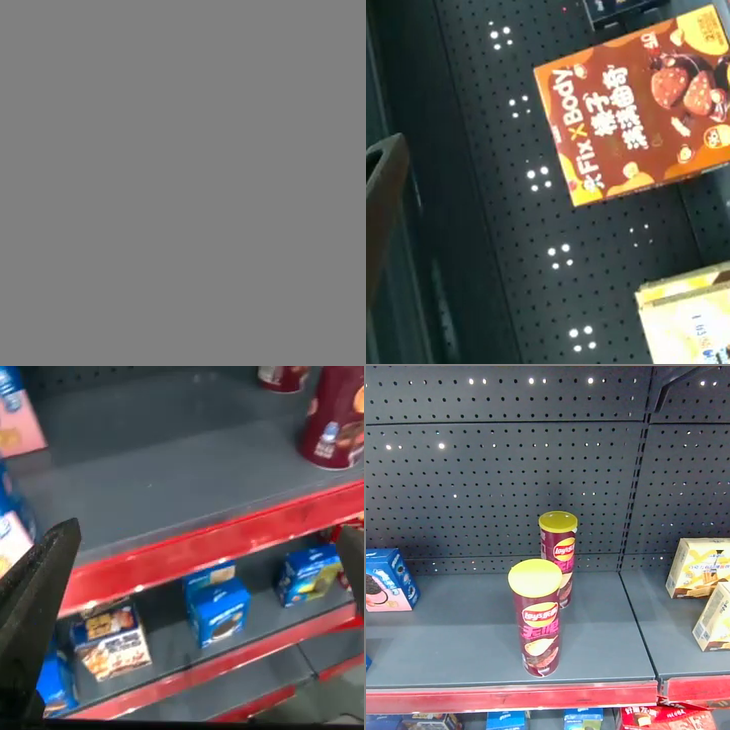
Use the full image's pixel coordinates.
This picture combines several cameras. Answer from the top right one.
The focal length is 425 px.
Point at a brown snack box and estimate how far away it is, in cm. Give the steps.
Location: (651, 104)
Edge pixels: (620, 38), (672, 181)
Span in pixels = √((672 - 620)² + (181 - 38)²) = 152 px
Actual span ≈ 13.8 cm
Depth = focal length · actual span / span in pixels = 425 · 13.8 / 152 = 38.6 cm
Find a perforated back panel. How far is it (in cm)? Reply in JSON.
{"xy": [494, 195], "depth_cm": 62.8}
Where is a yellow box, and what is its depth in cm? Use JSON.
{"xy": [727, 338], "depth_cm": 35.3}
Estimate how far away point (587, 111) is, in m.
0.383
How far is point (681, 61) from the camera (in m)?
0.371
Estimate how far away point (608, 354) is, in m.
0.565
